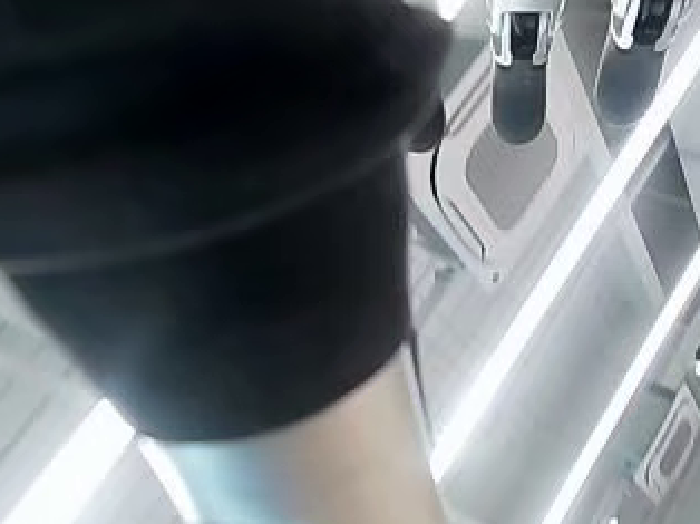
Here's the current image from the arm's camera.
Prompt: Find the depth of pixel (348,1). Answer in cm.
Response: 4.6 centimeters.

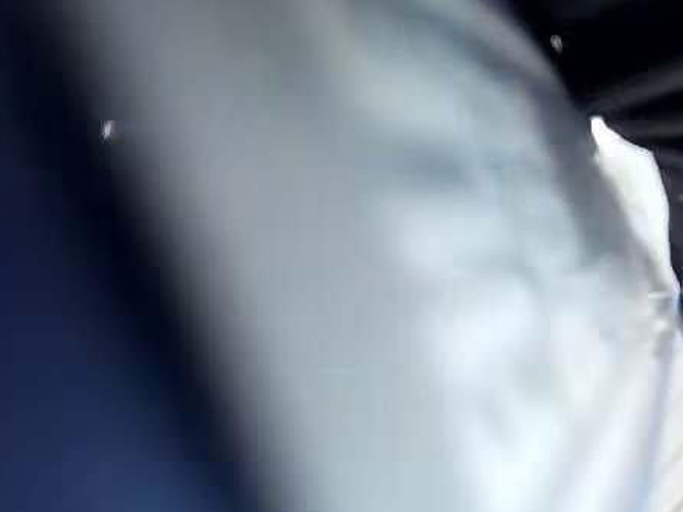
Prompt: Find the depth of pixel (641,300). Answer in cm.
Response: 18.0 centimeters.

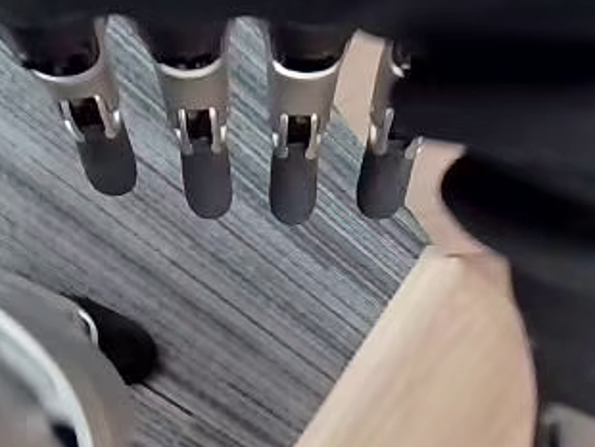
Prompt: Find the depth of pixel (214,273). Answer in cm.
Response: 58.5 centimeters.

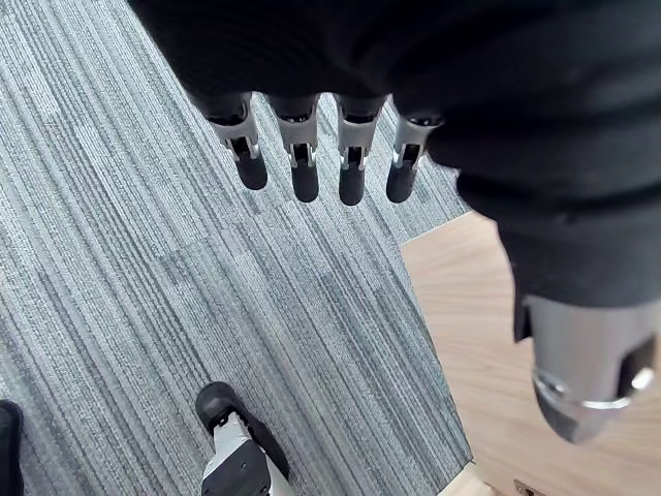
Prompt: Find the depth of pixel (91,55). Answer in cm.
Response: 51.6 centimeters.

